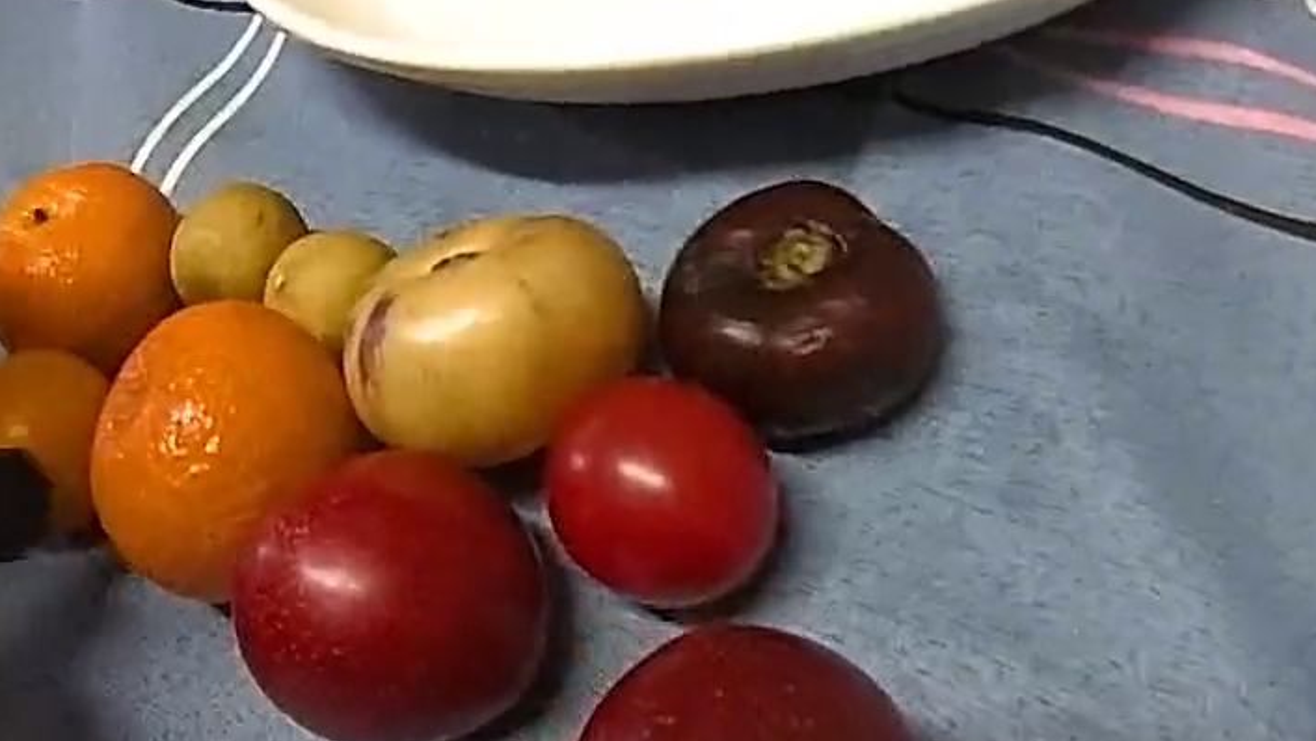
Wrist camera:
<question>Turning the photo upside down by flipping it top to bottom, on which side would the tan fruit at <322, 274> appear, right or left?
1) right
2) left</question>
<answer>2</answer>
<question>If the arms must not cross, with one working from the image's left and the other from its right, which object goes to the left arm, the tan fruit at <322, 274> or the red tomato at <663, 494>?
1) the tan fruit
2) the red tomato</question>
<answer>1</answer>
